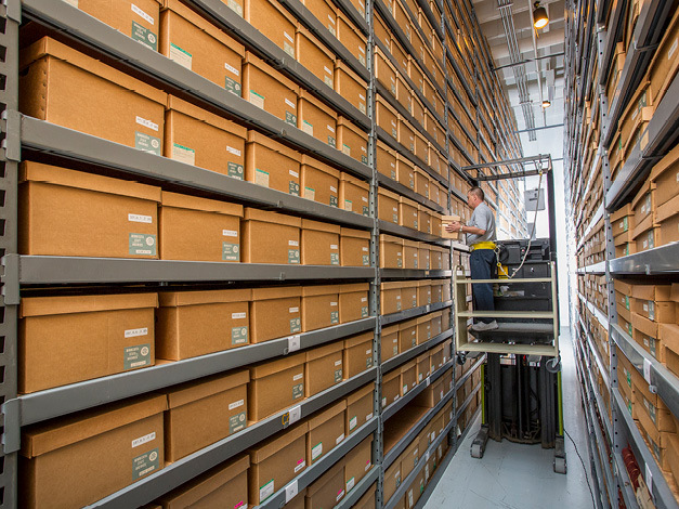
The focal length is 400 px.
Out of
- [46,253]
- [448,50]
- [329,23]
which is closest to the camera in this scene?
[46,253]

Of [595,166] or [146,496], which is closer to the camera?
[146,496]

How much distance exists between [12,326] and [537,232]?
16274 millimetres

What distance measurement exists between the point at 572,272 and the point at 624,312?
30.7ft

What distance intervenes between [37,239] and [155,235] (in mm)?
344

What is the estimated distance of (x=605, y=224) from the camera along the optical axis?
2.25 meters

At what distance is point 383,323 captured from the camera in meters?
2.83

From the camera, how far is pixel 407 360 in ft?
10.5

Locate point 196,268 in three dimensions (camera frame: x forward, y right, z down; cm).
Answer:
(141, -49, 5)

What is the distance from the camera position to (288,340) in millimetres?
1887

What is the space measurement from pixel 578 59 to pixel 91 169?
405 cm

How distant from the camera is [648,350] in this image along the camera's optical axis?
4.92 ft

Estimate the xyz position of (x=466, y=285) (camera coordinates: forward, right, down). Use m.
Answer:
(4.62, 1.48, 0.36)

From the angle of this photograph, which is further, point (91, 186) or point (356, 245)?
point (356, 245)

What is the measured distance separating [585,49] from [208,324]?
312 cm

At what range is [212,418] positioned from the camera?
1.52 m

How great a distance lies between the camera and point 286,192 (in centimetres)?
198

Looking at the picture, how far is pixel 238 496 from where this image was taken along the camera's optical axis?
1.59 meters

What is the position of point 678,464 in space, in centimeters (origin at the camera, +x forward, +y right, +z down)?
(114, 99, 61)

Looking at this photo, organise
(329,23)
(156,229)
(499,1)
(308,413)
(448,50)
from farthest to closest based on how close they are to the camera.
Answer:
(499,1) → (448,50) → (329,23) → (308,413) → (156,229)

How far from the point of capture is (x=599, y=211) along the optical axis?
8.88 feet

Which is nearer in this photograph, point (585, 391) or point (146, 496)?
point (146, 496)

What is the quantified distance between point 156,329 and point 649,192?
1854mm
